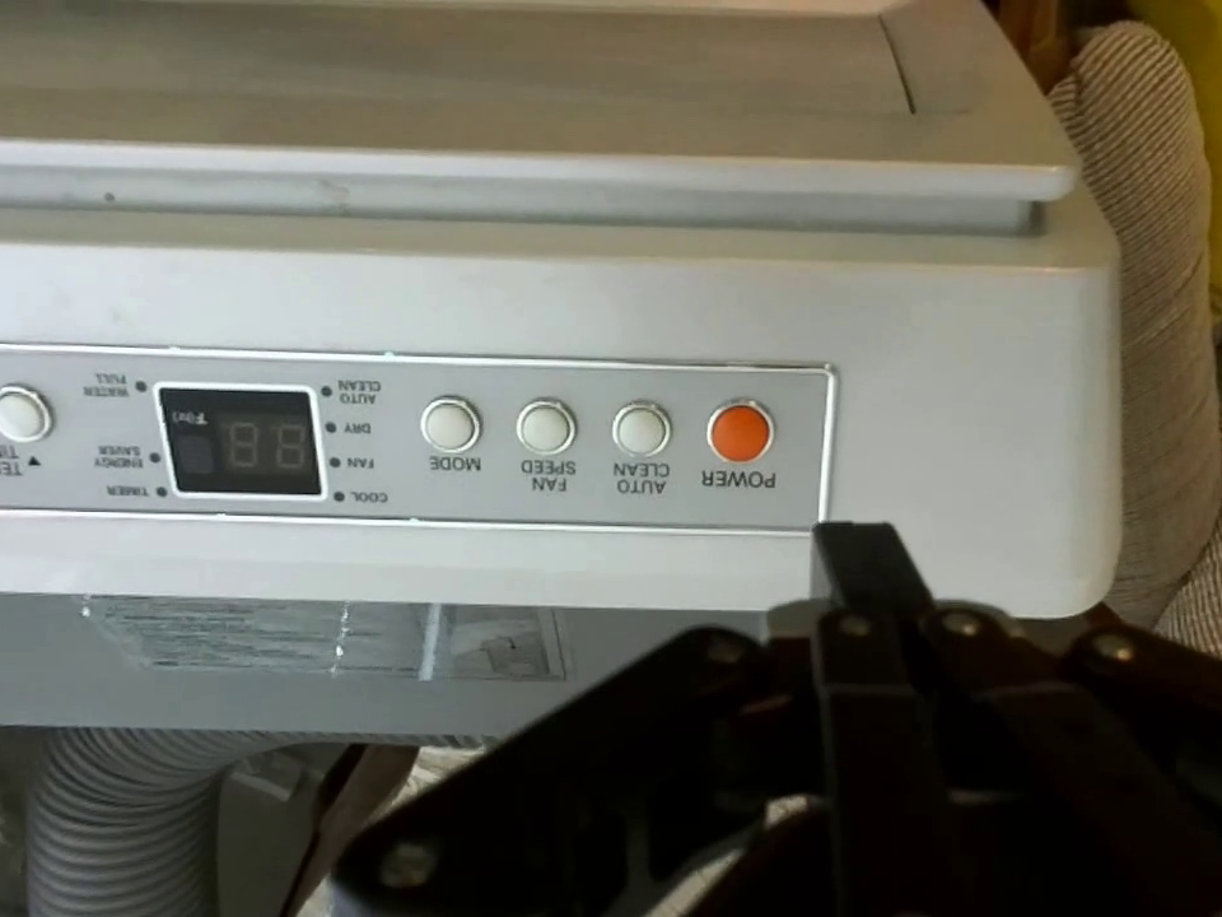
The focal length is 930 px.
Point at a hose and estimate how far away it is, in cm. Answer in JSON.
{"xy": [129, 828], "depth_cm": 68.0}
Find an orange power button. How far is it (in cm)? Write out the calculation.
Position in the image: (738, 434)
Edges: (708, 433), (772, 433)
Apparent span = 772 − 708 = 64 px
Actual span ≈ 1.7 cm
Distance from the camera = focal length × actual span ÷ apparent span = 930 × 1.7 ÷ 64 = 24.7 cm
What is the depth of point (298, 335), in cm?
24.3
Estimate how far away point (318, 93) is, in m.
0.26
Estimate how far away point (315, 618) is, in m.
0.31
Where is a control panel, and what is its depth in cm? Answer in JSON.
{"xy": [397, 427], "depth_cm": 25.2}
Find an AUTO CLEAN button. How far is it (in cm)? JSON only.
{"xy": [643, 431], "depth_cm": 25.2}
